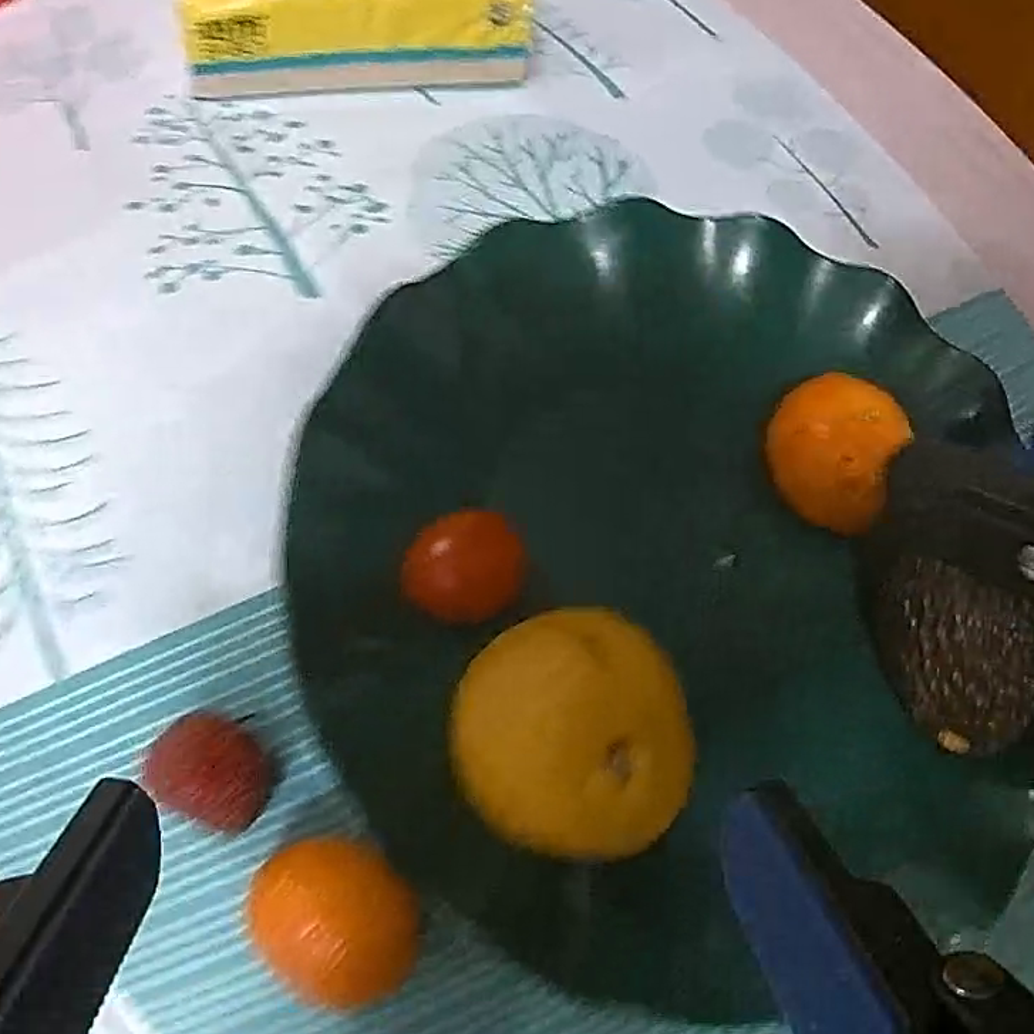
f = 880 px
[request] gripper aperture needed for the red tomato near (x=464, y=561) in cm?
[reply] 2.9cm.
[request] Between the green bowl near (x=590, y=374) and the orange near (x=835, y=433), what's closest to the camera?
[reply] The orange.
